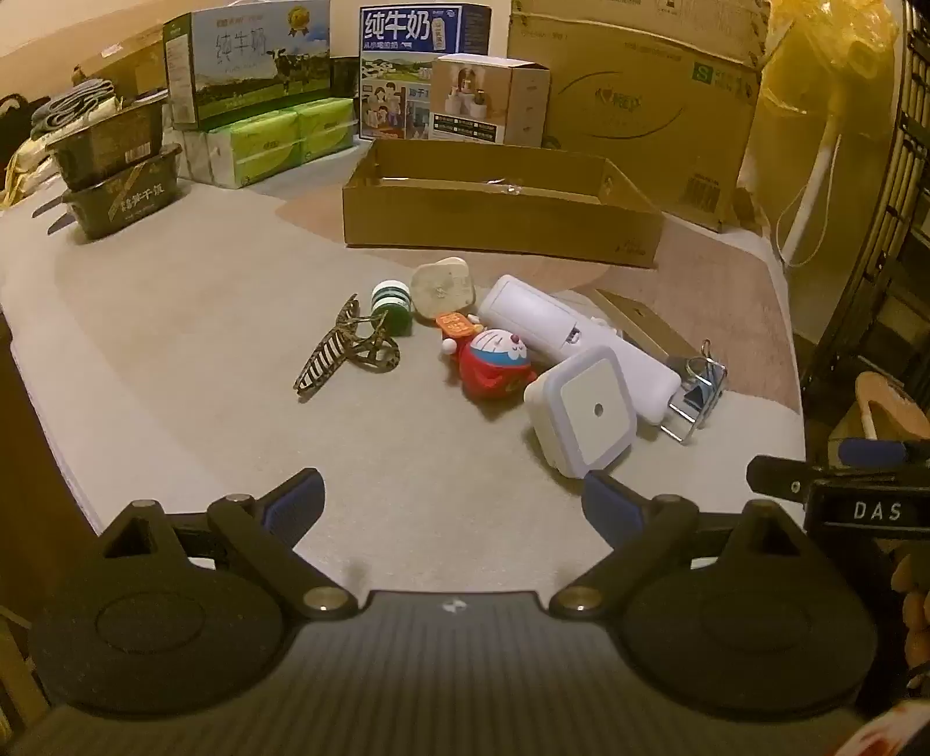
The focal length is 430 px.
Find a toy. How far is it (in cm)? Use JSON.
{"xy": [495, 368], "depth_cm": 26.2}
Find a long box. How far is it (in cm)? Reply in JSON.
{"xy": [463, 195], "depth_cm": 38.8}
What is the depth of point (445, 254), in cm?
42.7
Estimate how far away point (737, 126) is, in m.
0.448
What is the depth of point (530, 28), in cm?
51.9
